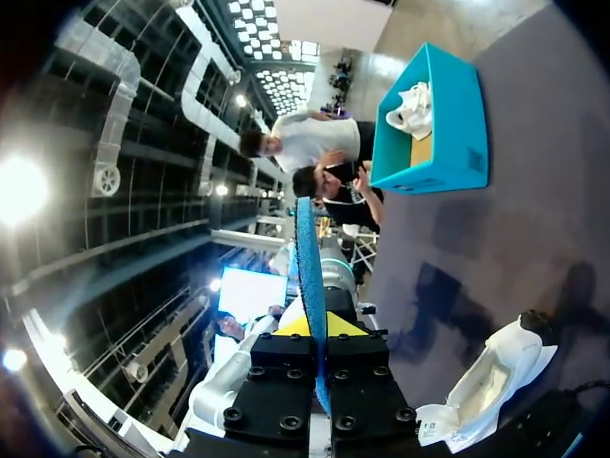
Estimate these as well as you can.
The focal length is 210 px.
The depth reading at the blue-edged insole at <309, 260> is 0.1 meters.
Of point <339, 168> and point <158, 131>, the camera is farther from point <158, 131>.
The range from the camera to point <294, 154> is 1.4 meters.
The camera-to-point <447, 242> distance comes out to 0.4 meters.
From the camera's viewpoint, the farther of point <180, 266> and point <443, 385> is point <180, 266>.
